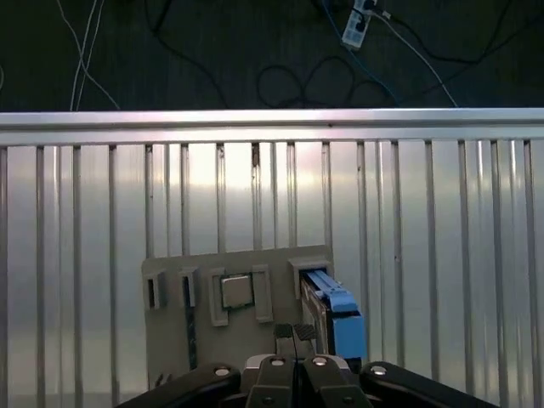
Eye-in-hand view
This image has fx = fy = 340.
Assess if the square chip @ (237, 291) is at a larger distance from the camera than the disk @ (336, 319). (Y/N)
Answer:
Y.
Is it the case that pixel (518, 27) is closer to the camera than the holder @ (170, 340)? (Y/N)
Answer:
N.
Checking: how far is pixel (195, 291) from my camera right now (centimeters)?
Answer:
35cm.
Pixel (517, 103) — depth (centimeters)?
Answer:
127cm.
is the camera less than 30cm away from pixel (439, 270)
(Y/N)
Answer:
N.
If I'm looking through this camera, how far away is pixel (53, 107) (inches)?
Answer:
48in.
